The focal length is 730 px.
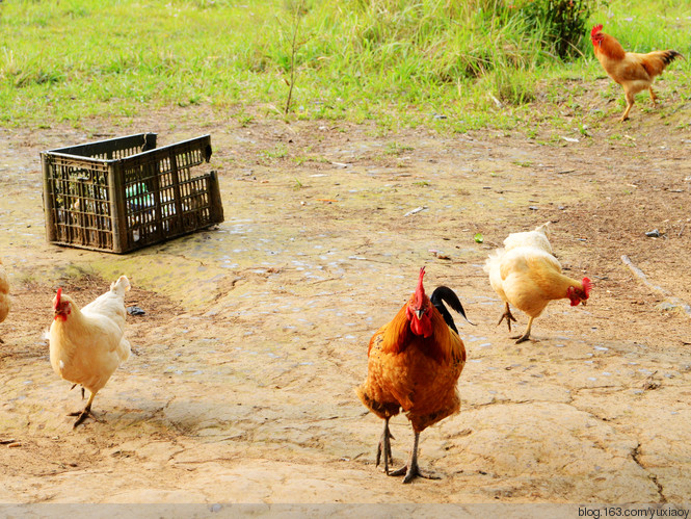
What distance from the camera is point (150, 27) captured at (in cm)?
1582

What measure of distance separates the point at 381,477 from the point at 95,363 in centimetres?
164

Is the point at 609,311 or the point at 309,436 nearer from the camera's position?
the point at 309,436

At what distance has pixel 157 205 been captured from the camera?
21.4 ft

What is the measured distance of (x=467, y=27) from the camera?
41.6ft

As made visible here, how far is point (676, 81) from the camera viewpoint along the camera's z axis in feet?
36.9

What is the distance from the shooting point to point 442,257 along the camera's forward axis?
6.43 meters

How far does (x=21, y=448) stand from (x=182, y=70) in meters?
10.2

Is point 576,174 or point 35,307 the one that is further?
point 576,174

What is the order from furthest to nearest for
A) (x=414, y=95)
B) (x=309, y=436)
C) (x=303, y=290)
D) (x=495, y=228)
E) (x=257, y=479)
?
(x=414, y=95), (x=495, y=228), (x=303, y=290), (x=309, y=436), (x=257, y=479)

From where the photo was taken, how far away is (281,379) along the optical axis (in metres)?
4.47

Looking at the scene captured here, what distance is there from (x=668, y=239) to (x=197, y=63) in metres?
9.00

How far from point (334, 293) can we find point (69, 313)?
2.28 metres

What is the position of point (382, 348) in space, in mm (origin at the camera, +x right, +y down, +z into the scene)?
(177, 422, 3472)

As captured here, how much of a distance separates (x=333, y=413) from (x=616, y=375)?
69.9 inches

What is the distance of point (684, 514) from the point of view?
3029 millimetres

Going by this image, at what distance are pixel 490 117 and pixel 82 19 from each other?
32.9 ft

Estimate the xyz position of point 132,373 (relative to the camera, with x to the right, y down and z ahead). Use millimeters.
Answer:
(-1322, 709, 4548)

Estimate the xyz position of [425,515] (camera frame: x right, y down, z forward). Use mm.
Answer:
(312, 998, 2870)

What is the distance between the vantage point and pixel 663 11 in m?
16.1

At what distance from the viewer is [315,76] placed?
1269cm

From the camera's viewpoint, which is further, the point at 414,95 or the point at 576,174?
the point at 414,95

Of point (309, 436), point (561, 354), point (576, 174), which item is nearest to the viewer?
point (309, 436)
